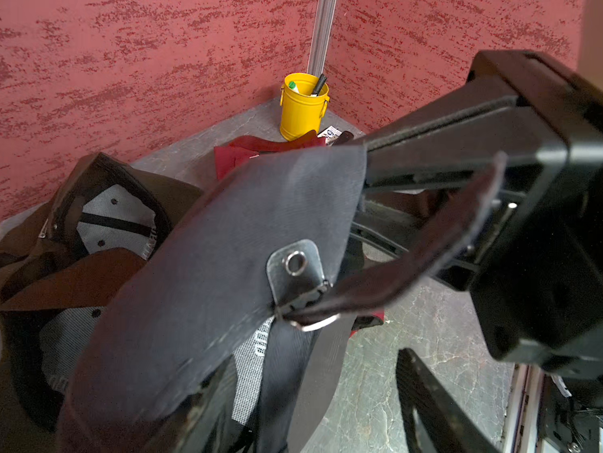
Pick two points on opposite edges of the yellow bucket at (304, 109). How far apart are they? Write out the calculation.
Actual size ≈ 9.9 cm
Edges: (281, 106), (326, 107)
Apparent size = √((326 − 281)² + (107 − 106)²) = 45 px
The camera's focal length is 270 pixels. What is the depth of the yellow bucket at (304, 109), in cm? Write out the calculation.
Distance from the camera = focal length × actual size ÷ apparent size = 270 × 9.9 ÷ 45 = 59.4 cm
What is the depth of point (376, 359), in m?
0.381
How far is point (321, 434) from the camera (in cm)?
31.7
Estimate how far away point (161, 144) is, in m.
0.545
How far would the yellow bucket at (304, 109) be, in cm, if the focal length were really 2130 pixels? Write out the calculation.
Distance from the camera = focal length × actual size ÷ apparent size = 2130 × 9.9 ÷ 45 = 468.6 cm
